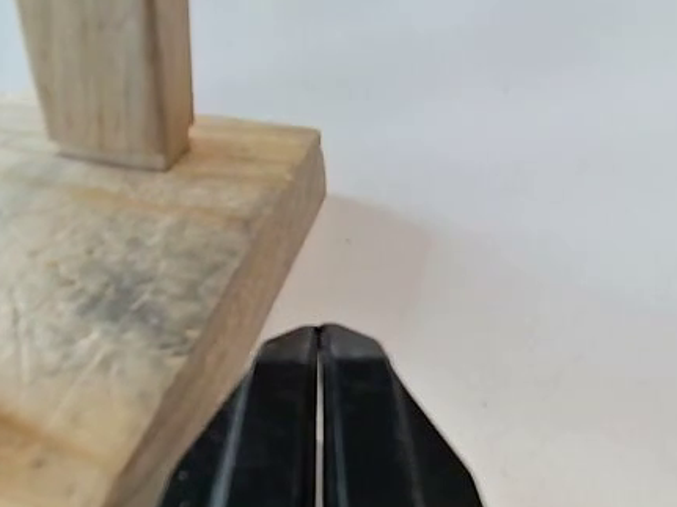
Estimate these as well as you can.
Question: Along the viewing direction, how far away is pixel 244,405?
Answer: 7 centimeters

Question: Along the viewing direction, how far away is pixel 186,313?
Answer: 10 centimeters

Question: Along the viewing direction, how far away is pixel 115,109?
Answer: 13 centimeters

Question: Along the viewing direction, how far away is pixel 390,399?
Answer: 7 centimeters

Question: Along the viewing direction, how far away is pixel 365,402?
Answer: 7 centimeters

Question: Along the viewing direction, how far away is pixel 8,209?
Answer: 12 centimeters

